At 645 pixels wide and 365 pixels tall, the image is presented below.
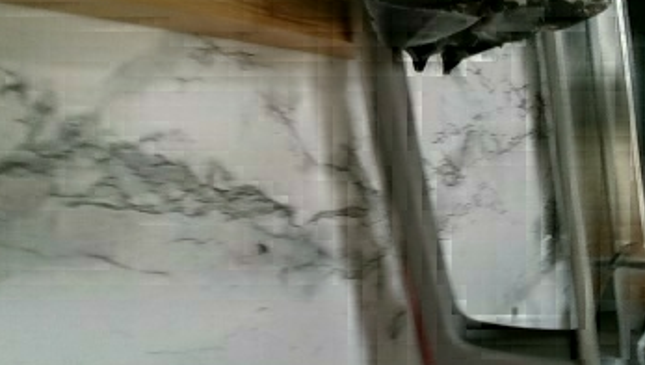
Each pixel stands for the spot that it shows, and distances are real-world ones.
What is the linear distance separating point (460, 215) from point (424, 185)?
0.094 m

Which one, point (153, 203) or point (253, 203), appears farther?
point (253, 203)

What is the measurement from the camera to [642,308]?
32.6cm

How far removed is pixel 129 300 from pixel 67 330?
0.017 m

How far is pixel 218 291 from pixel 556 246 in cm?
25.6

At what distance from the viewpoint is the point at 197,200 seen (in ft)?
0.583

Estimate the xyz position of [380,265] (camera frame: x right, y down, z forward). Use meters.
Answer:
(0.024, 0.034, 0.239)

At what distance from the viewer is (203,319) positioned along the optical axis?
179mm

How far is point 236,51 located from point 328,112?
0.045 metres

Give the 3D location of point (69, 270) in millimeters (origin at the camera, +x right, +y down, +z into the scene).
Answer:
(-65, 23, 151)

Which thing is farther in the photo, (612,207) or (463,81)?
(612,207)

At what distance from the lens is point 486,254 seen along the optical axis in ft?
0.986

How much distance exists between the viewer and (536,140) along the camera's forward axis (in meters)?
0.345

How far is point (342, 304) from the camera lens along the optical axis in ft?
0.731

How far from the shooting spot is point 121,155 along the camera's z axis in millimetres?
161

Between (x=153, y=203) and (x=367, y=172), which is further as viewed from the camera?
(x=367, y=172)

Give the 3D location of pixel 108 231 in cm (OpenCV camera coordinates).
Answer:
(-5.8, 1.3, 15.8)

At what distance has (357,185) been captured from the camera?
9.04 inches

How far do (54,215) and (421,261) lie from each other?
113mm

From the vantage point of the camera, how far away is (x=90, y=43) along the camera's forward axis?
0.154 m

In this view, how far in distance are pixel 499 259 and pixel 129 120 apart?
0.219 m

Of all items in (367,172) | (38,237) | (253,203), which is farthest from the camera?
(367,172)

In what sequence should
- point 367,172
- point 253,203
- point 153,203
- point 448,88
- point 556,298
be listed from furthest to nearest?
point 556,298 > point 448,88 > point 367,172 > point 253,203 > point 153,203
